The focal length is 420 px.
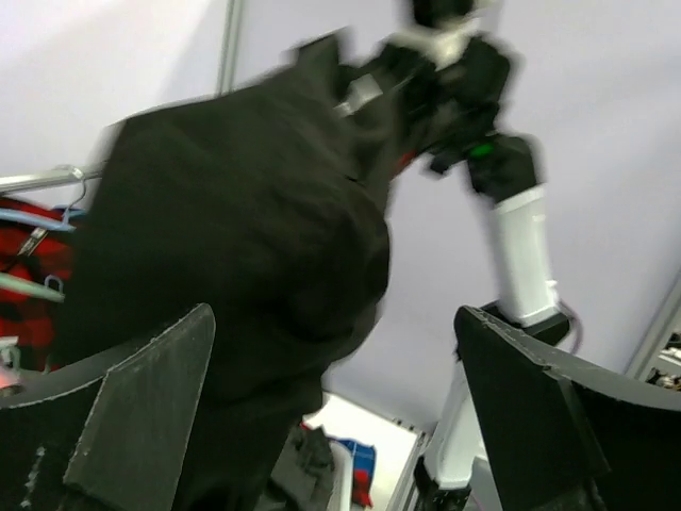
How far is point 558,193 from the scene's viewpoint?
0.796 m

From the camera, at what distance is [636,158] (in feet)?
2.422

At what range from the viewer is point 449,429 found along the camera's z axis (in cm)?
59.2

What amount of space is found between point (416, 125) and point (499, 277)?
0.250 m

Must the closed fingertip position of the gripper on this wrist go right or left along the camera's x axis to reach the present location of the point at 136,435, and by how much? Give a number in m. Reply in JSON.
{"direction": "left", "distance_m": 0.044}

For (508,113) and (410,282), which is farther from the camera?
(410,282)

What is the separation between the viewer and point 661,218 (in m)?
0.748

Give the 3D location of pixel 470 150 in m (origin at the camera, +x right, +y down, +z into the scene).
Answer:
(0.131, -0.111, 0.420)

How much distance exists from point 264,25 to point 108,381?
98.4cm

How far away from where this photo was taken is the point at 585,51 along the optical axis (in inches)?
28.51

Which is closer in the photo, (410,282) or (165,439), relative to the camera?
(165,439)

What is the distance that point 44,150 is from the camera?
68.4 centimetres

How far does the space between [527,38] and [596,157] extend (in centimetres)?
25.1

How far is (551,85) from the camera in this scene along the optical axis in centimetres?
75.4

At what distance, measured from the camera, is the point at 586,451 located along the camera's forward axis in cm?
7.1

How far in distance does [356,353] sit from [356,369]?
0.043m

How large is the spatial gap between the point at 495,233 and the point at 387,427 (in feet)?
2.012

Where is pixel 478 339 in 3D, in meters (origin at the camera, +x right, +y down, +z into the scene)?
(0.041, 0.024, 0.125)

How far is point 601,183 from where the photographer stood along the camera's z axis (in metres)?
0.767

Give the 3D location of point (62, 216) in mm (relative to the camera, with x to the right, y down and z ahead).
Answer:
(-386, -59, 566)

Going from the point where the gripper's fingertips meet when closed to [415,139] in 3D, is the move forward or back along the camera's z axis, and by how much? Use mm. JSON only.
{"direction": "forward", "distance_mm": 195}

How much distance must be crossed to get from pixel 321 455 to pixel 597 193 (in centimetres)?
68.0

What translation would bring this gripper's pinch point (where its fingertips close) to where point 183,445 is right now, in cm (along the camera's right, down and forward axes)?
(-4.4, 3.4, -3.1)

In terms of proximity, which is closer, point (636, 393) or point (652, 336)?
point (636, 393)

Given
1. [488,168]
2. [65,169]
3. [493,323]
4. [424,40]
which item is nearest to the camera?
[493,323]

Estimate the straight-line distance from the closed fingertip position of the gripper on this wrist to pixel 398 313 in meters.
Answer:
0.831

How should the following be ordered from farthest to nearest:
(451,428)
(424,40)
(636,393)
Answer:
(451,428)
(424,40)
(636,393)
